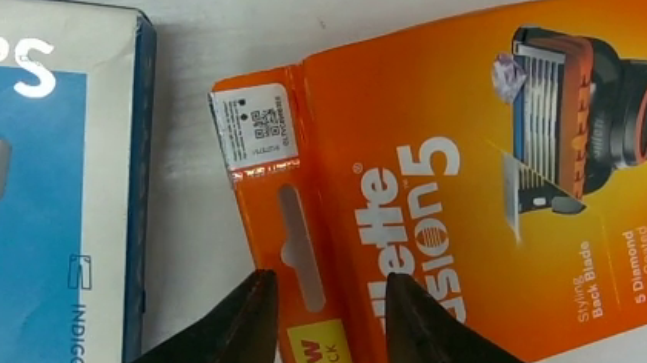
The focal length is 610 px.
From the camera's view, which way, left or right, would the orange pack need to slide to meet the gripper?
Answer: left
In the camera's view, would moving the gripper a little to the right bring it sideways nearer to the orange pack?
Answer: yes
